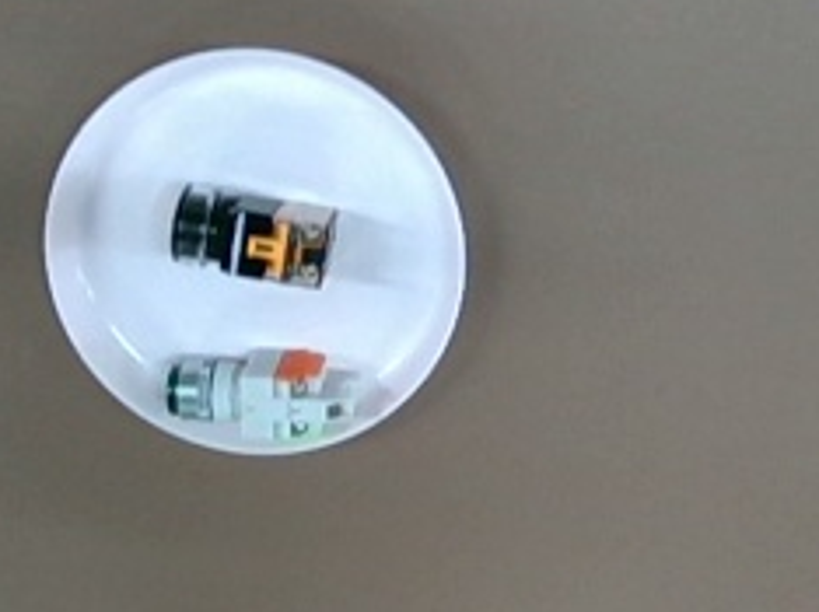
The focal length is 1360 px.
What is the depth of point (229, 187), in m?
0.592
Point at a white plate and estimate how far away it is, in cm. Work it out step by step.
Location: (253, 120)
Edge pixels: (47, 251), (463, 251)
Size in the image = 463 - 47 = 416 px
Real size ≈ 18.1 cm
Depth = focal length × real size / size in the image = 1360 × 18.1 / 416 = 59.2 cm
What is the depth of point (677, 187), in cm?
59.9
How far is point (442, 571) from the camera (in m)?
0.649
